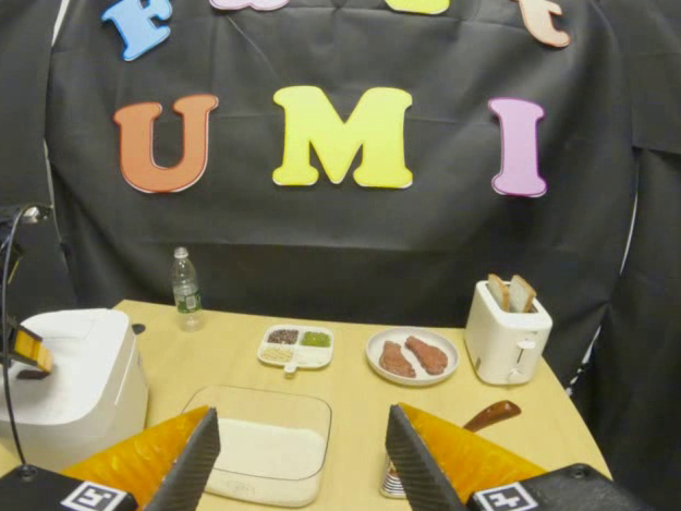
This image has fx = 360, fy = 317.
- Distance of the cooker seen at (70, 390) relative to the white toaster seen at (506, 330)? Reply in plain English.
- They're about 692 mm apart.
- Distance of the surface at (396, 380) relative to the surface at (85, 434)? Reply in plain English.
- They're about 544 mm apart.
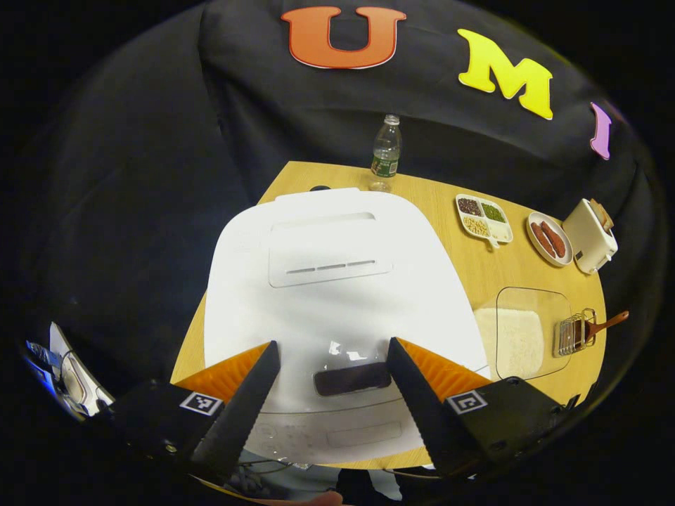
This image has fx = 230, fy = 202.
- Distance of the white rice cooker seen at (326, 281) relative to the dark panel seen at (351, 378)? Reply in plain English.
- They're about 90 mm apart.
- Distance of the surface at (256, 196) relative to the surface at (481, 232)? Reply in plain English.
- They're about 738 mm apart.
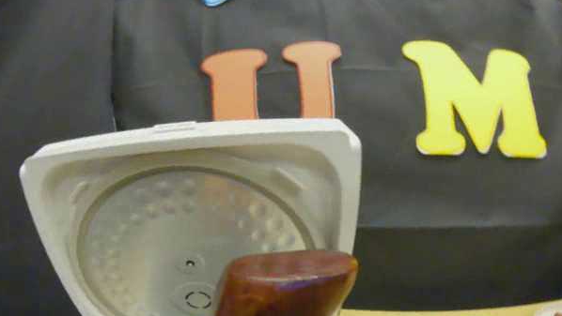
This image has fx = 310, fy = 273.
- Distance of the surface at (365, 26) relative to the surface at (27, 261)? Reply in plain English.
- They're about 1004 mm apart.
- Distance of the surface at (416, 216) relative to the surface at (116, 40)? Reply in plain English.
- They're about 958 mm apart.
